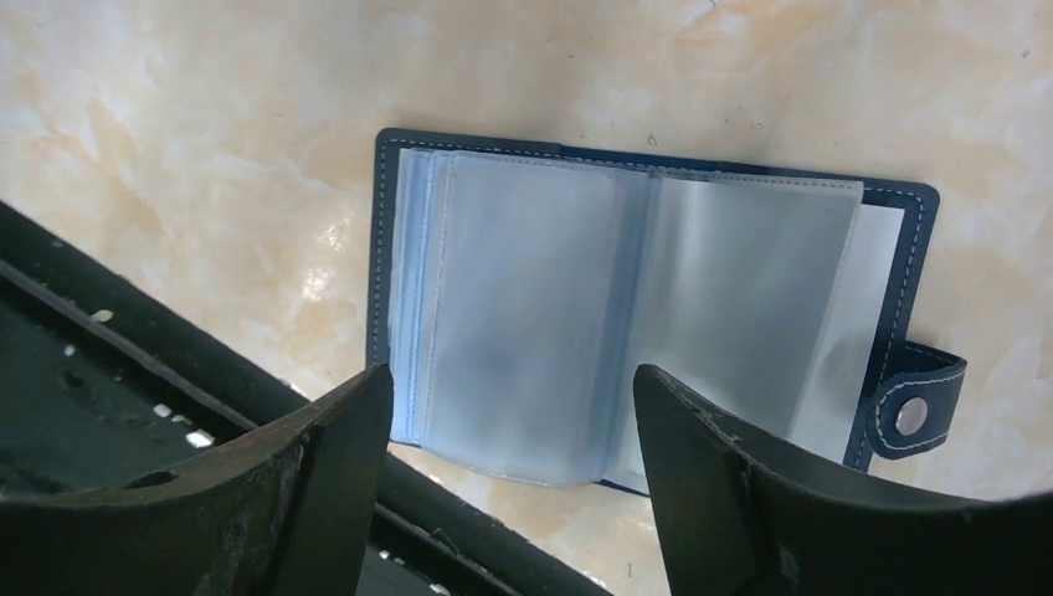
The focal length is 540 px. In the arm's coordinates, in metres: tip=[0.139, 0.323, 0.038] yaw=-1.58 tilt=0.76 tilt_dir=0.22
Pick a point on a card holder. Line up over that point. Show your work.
Card holder: pixel (571, 261)
Spot straight below the gripper: (522, 364)
Offset right in the picture ≈ 0.015 m
Offset up in the picture ≈ 0.031 m
Picture right, in the arm's axes = (cos(yaw), sin(yaw)) = (cos(-1.58), sin(-1.58)) = (-0.009, -1.000)
Picture up, in the arm's axes = (-sin(yaw), cos(yaw)) = (1.000, -0.009)
Move = offset right × picture right + offset up × picture up = 0.015 × (-0.009, -1.000) + 0.031 × (1.000, -0.009) = (0.031, -0.015) m
Target = tip + move = (0.139, 0.323) + (0.031, -0.015) = (0.170, 0.308) m
Length of the move = √(0.031² + (-0.015)²) = 0.034 m
Lined up to begin with (within 0.02 m)? 0.034 ≥ 0.02, so no
